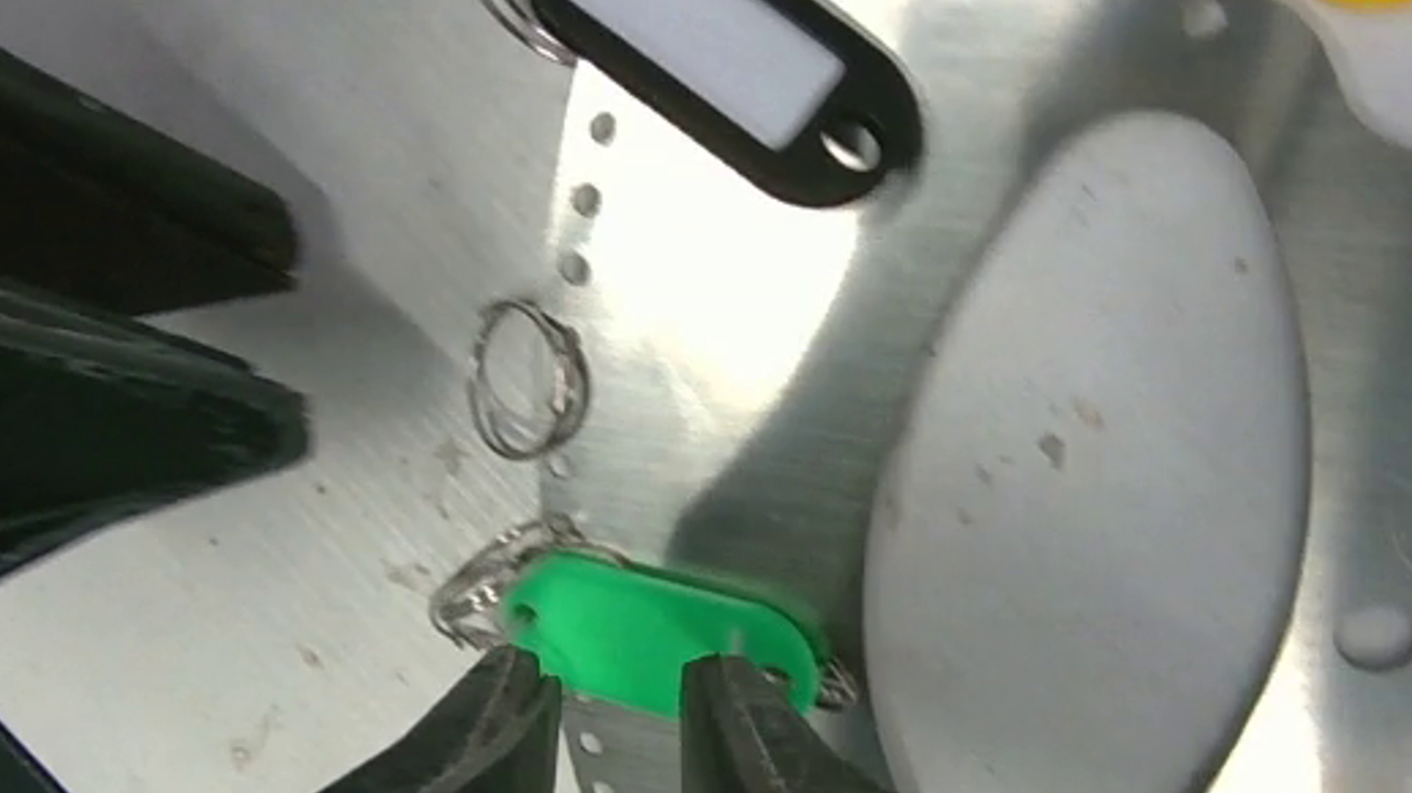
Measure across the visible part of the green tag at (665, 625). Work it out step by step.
Physical span ≈ 2.0 cm
Opposite edges: (644, 708), (678, 579)
Span in the image = √((678 - 644)² + (708 - 579)²) = 133 px
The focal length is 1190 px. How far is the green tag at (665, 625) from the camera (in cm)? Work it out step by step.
Distance = focal length · physical span / span in the image = 1190 · 2.0 / 133 = 17.9 cm
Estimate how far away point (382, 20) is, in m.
0.164
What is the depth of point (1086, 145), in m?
0.134
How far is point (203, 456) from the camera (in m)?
0.146
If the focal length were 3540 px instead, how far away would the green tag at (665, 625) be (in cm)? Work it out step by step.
Distance = focal length · physical span / span in the image = 3540 · 2.0 / 133 = 53.2 cm
